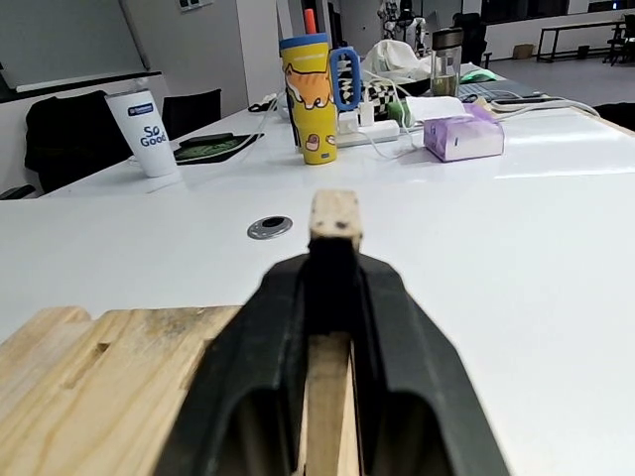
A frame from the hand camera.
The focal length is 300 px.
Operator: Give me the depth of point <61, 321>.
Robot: 22 cm
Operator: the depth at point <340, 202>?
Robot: 9 cm
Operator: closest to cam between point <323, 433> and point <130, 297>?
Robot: Point <323, 433>
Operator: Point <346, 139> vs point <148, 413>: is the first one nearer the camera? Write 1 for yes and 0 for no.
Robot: 0
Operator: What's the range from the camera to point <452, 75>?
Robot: 69 cm
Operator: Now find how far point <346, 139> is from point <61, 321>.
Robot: 55 cm
